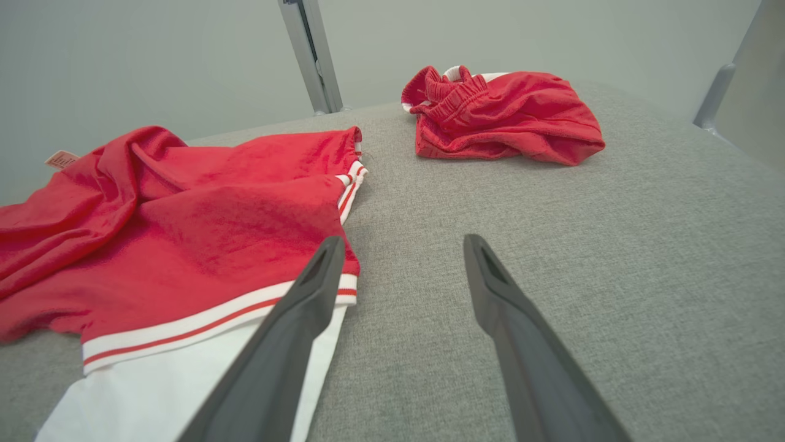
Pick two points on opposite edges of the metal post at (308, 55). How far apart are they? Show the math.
Actual size: about 7.8 cm
Edge pixels: (296, 59), (329, 49)
Size in pixels = sqrt((329 - 296)^2 + (59 - 49)^2) = 34 px
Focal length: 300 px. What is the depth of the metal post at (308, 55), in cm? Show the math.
Distance = focal length * actual size / size in pixels = 300 * 7.8 / 34 = 68.8 cm
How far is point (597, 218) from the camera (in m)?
0.20
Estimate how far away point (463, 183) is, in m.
0.24
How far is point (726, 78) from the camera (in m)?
0.70
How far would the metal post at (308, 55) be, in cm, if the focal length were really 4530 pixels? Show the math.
Distance = focal length * actual size / size in pixels = 4530 * 7.8 / 34 = 1039.2 cm
